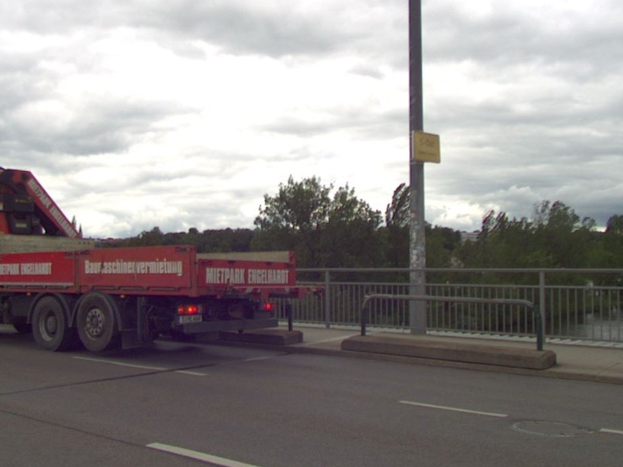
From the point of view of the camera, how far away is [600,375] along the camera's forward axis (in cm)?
934

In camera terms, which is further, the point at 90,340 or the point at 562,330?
the point at 562,330

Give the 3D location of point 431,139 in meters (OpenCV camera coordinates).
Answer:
(2.49, -1.94, 14.91)

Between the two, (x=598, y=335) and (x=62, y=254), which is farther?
(x=598, y=335)

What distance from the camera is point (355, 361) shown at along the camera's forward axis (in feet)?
35.0

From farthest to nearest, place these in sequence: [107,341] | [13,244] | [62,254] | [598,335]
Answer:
[13,244] → [598,335] → [62,254] → [107,341]

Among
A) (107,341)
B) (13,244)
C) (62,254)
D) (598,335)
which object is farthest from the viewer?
(13,244)

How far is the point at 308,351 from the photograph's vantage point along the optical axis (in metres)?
11.8

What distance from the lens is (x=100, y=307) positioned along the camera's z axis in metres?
11.0

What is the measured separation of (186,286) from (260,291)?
1.10 m

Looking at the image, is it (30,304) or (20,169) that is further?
(20,169)

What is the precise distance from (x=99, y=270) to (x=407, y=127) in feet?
24.2

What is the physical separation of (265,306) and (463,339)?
3.82 metres

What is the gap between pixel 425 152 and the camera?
14777mm

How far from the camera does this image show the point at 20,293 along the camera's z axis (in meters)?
12.6

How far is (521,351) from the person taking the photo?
10015mm

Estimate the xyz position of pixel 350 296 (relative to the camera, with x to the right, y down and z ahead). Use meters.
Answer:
(0.81, 1.36, 15.09)

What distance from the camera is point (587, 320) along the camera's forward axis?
12328 mm

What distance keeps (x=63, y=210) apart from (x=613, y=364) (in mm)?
10900

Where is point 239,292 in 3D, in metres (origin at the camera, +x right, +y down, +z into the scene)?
(-1.10, 0.87, 10.05)

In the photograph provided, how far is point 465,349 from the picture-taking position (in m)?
10.4

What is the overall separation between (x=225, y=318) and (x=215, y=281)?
1073 millimetres

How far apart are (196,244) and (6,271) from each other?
5.02m
